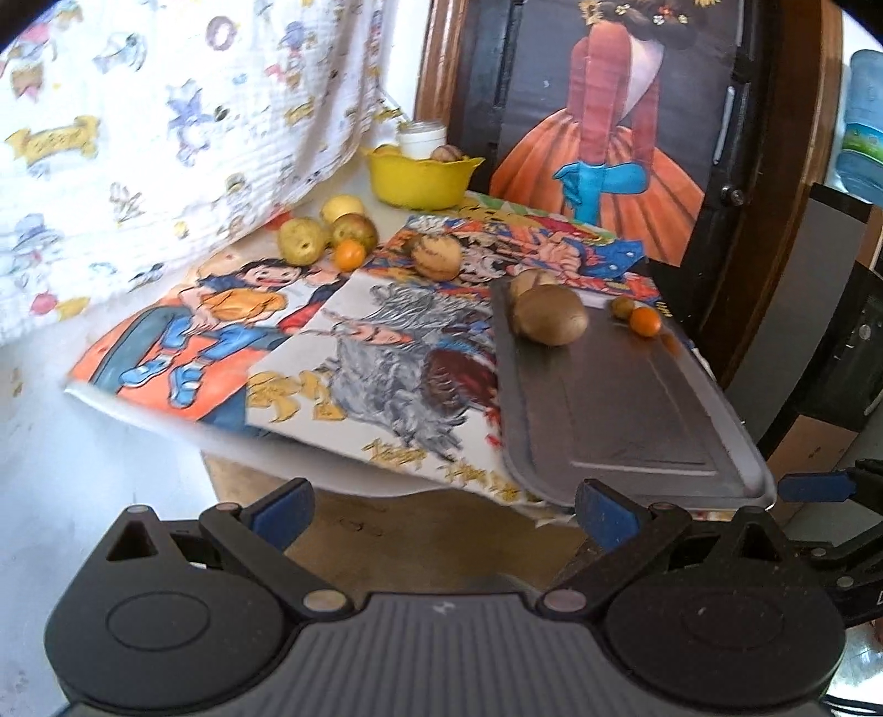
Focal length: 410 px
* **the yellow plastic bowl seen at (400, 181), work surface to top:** 113mm
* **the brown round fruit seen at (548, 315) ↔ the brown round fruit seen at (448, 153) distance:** 408mm
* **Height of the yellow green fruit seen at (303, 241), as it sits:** 54mm
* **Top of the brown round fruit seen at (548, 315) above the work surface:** 39mm
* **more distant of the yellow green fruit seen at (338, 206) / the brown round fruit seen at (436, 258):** The yellow green fruit
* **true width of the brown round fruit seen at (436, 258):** 52mm
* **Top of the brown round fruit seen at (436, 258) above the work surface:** 49mm
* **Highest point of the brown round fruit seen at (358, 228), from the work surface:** 55mm
